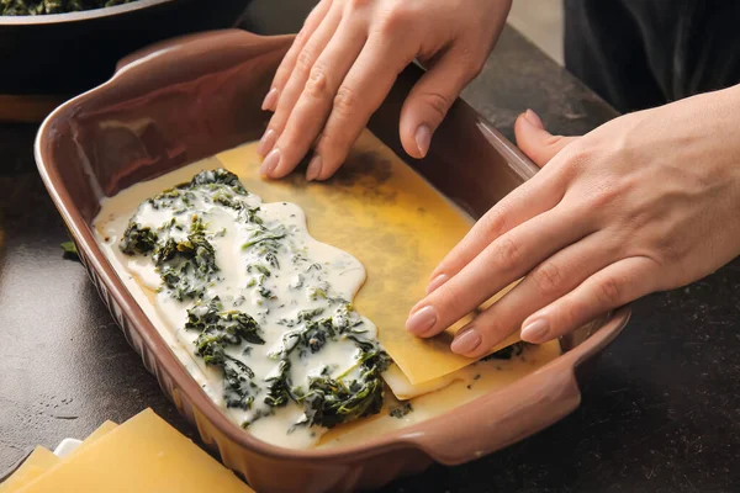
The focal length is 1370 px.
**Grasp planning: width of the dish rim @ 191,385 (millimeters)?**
198 millimeters

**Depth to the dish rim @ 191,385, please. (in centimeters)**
63.8 centimeters

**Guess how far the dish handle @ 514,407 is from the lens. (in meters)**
0.618 meters

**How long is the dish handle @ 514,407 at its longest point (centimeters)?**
10.9 centimeters

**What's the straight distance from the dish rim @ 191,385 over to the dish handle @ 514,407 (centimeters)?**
15.0 centimeters

